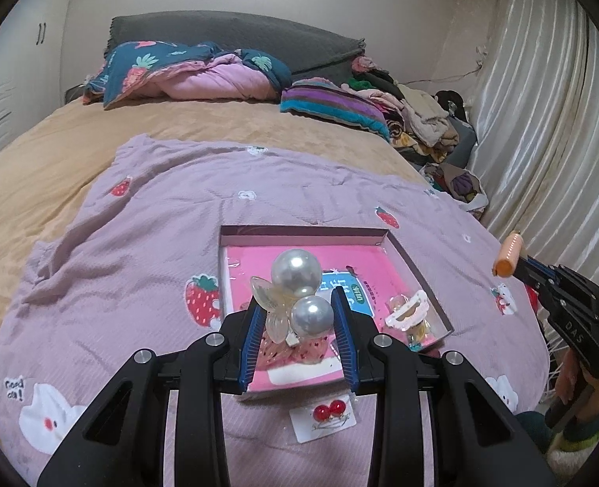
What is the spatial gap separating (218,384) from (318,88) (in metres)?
1.298

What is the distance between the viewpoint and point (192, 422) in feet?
0.137

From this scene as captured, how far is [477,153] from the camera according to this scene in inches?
58.65

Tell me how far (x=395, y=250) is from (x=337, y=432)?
321 mm

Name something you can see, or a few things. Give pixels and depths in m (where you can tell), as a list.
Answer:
- pearl hair clip [296, 291]
- lilac strawberry blanket [140, 241]: 0.293 m
- striped pillow [333, 103]: 1.046 m
- folded quilt [188, 72]: 0.833 m
- shallow pink box [414, 273]: 0.375 m
- strawberry-print scrunchie [298, 350]: 0.242 m

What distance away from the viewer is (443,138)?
151.0 cm

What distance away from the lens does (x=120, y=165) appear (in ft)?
1.328

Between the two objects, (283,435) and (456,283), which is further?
(456,283)

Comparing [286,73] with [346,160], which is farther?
[286,73]

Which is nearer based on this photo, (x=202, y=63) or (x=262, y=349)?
(x=262, y=349)

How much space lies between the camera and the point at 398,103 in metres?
1.454

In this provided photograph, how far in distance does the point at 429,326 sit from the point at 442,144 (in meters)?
1.768

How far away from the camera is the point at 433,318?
32.4 centimetres

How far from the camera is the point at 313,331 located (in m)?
0.105

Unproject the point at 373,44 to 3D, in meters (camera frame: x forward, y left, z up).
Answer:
(1.552, -0.671, 1.772)

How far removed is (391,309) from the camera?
1.098 feet

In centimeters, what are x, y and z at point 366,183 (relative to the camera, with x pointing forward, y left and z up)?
(63.9, -18.6, 16.6)

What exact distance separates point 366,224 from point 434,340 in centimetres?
26.2
